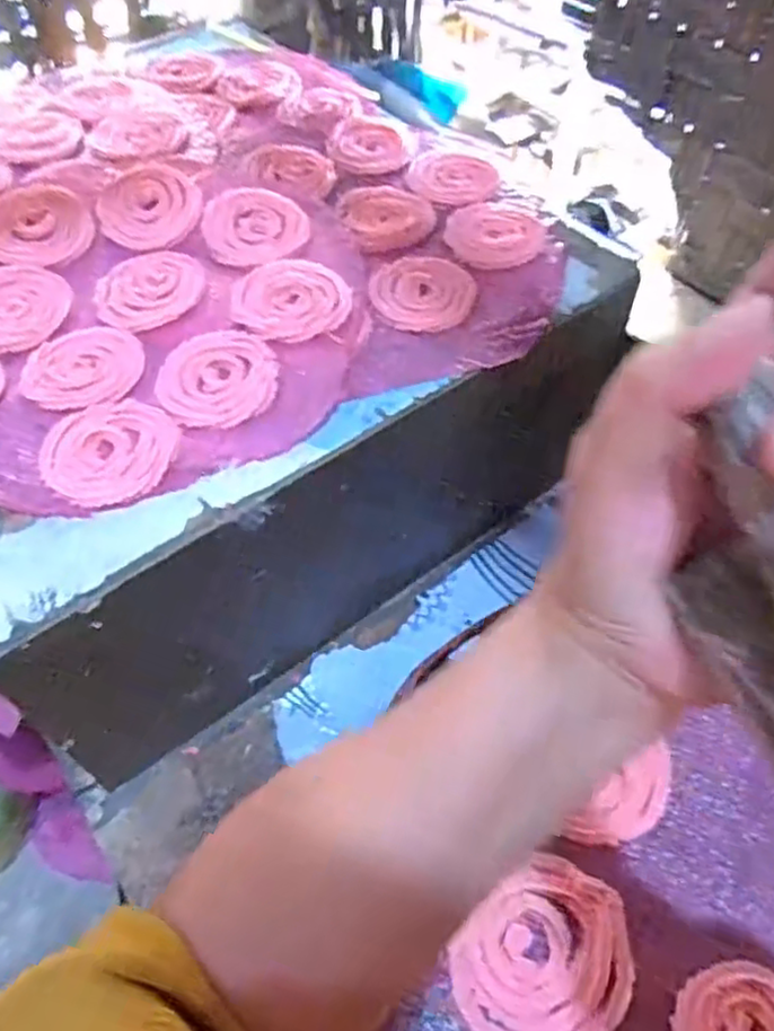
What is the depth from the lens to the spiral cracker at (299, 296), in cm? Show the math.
Opposite edges: (230, 301), (353, 301)
Actual span across the view ≈ 8.7 cm
Span in the image = 353 − 230 = 123 px
Focal length ≈ 740 px
Depth = focal length × actual span / span in the image = 740 × 8.7 / 123 = 52.3 cm
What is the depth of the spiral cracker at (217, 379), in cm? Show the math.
Opposite edges: (155, 382), (279, 383)
Actual span across the view ≈ 8.1 cm
Span in the image = √((279 − 155)² + (383 − 382)²) = 124 px
Depth = focal length × actual span / span in the image = 740 × 8.1 / 124 = 48.3 cm
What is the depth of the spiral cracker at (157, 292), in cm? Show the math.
Opposite edges: (96, 314), (205, 270)
Actual span across the view ≈ 8.5 cm
Span in the image = √((205 − 96)² + (314 − 270)²) = 118 px
Depth = focal length × actual span / span in the image = 740 × 8.5 / 118 = 53.3 cm
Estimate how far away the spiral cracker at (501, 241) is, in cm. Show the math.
Opposite edges: (442, 237), (547, 237)
Actual span across the view ≈ 8.3 cm
Span in the image = 547 − 442 = 105 px
Depth = focal length × actual span / span in the image = 740 × 8.3 / 105 = 58.5 cm
